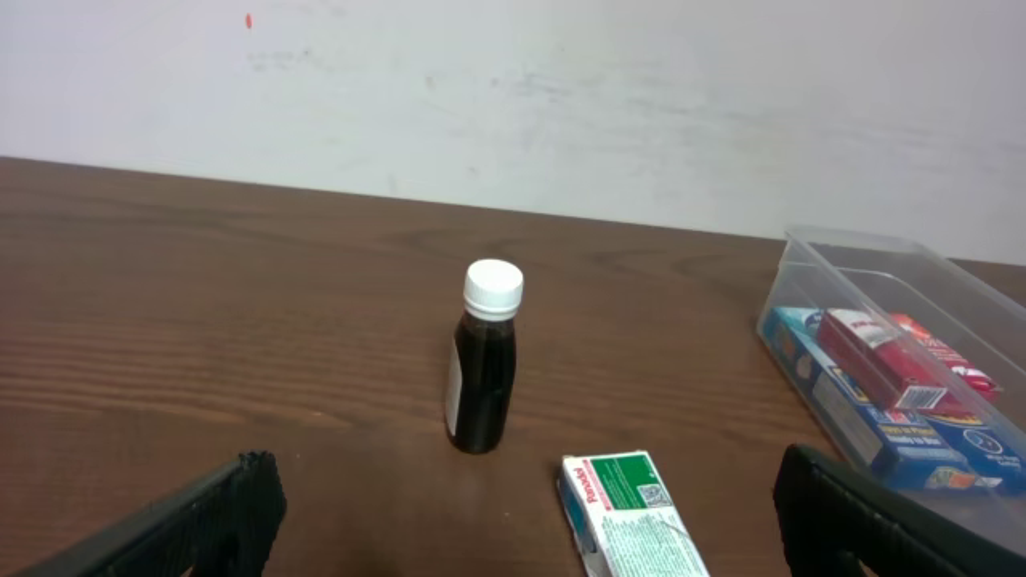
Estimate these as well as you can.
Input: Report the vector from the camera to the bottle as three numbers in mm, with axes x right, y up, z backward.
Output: (-17, -39, -277)
